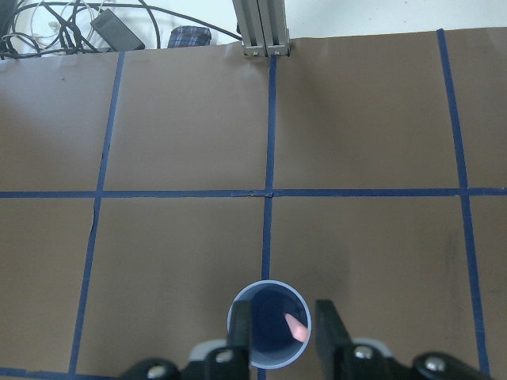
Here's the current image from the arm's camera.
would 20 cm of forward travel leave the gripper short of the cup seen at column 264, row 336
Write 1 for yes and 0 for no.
1

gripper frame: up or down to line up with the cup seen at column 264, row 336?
down

